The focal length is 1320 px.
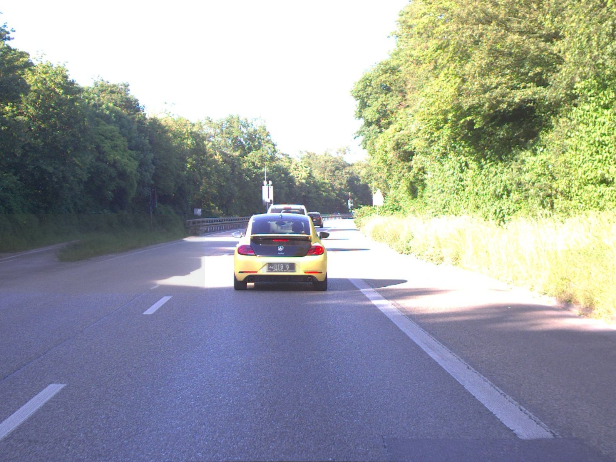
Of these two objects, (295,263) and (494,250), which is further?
(494,250)

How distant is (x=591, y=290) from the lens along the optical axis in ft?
68.0

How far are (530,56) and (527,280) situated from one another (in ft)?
52.3

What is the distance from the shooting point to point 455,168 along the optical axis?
208 feet

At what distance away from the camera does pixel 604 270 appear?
20558mm

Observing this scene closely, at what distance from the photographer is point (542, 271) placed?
82.7ft

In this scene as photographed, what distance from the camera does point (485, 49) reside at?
41772 mm

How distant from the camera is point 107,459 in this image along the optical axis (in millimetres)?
8024

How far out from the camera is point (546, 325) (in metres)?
17.8

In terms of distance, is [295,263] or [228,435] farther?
[295,263]

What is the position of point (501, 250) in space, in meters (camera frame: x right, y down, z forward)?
(4.56, 0.45, 31.22)

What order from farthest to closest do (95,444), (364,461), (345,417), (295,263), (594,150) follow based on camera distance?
(594,150) → (295,263) → (345,417) → (95,444) → (364,461)

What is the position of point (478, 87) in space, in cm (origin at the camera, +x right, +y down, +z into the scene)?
(505, -423, 3910)

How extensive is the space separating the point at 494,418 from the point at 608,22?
15201mm

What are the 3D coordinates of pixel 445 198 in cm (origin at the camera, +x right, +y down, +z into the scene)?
(724, -173, 6950)

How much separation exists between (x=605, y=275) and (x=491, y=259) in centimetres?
1196

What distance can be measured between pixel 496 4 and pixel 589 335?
22697 mm

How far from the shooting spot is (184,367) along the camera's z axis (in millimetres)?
12526

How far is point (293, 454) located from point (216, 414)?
5.30ft

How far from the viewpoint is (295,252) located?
2352 cm

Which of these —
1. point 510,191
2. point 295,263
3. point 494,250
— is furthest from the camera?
point 510,191

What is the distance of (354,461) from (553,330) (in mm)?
9552

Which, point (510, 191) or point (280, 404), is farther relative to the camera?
point (510, 191)
